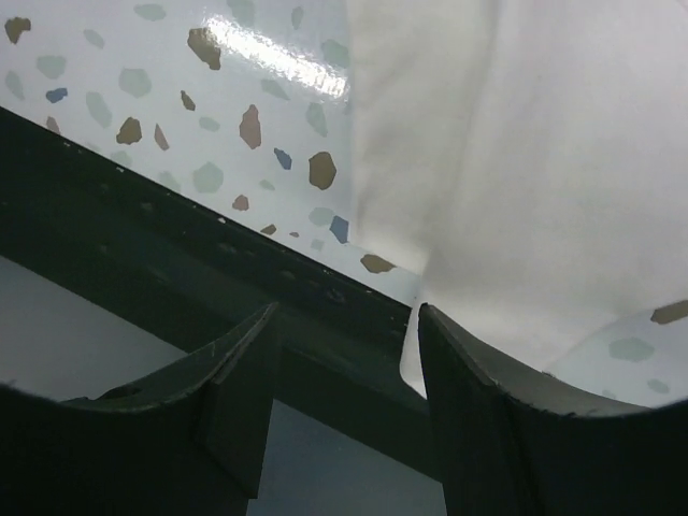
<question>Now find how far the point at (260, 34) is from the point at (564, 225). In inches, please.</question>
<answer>About 6.3 inches.</answer>
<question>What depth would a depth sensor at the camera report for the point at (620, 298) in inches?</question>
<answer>I'd say 7.7 inches.</answer>
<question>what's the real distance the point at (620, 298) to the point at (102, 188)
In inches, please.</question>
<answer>About 11.2 inches, straight-line.</answer>
